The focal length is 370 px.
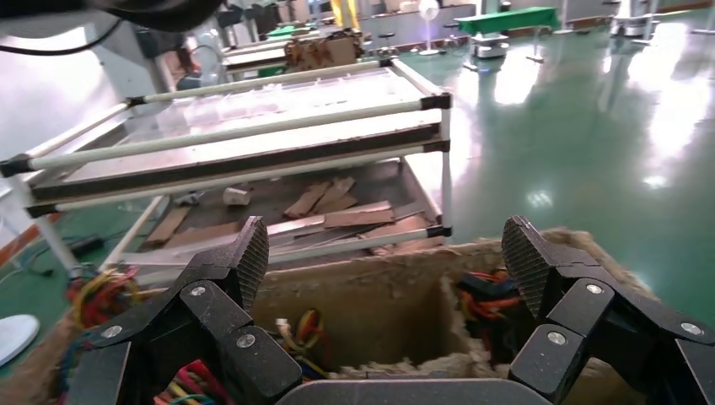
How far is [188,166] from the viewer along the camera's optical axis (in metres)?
0.91

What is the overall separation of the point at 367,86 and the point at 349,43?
3.511 ft

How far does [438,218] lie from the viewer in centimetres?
114.9

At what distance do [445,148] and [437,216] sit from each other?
0.29m

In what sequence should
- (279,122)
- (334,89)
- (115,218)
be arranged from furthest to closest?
(115,218) → (334,89) → (279,122)

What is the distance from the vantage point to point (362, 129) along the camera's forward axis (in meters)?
0.95

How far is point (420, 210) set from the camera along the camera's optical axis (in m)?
1.30

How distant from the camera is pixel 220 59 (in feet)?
6.40

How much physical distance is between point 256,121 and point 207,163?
0.32m

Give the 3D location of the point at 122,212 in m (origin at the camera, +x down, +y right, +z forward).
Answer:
(0.039, -1.603, 2.465)

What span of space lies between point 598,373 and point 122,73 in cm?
237.8

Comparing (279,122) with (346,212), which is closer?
(279,122)

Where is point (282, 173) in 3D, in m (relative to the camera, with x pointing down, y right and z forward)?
(-0.082, -0.192, 0.917)

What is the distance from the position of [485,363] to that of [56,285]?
2368 mm

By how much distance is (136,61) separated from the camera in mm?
1920

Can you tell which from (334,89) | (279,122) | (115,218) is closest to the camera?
(279,122)

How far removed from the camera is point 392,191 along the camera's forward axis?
1.46m

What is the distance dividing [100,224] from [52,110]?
1138mm

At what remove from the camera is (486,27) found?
196.66 inches

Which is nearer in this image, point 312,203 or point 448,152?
point 448,152

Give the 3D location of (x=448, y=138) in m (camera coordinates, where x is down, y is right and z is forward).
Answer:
(-0.171, 0.222, 0.929)

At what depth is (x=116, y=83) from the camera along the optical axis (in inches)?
77.70

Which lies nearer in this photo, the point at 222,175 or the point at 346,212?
the point at 222,175
